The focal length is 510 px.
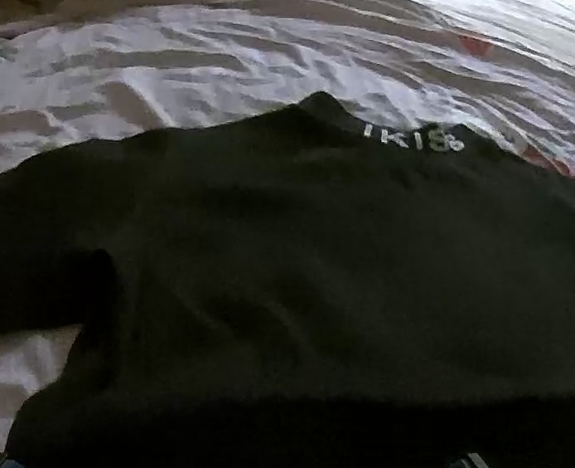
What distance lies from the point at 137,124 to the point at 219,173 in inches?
3.85

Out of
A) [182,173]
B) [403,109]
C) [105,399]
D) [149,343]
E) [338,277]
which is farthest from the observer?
[403,109]

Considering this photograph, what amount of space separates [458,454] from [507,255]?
16.3 cm

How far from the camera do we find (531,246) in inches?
12.84

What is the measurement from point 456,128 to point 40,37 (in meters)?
0.436

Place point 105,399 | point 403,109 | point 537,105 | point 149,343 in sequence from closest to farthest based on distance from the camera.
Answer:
point 105,399
point 149,343
point 403,109
point 537,105

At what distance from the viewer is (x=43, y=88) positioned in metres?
0.407

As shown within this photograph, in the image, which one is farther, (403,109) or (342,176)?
(403,109)

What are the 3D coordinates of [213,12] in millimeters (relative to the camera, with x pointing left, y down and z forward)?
(81, -267, 567)

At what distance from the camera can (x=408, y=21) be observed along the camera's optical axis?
1.989ft

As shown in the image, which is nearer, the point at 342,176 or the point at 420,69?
the point at 342,176

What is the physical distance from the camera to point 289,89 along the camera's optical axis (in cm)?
44.4

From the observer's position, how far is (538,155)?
435 mm

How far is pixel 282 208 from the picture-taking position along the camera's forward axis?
1.032ft

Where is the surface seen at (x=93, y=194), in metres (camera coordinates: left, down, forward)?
(0.117, -0.027, 0.296)

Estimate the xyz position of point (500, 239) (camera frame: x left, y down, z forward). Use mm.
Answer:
(-144, -1, 326)

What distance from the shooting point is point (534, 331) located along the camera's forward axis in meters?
0.266

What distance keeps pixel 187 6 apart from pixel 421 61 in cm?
27.9

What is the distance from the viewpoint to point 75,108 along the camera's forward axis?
1.247 feet

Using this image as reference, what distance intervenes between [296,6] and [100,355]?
515mm

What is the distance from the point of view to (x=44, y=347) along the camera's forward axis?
0.716ft

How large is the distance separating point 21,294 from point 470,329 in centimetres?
23.4

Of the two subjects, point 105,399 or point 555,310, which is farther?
point 555,310
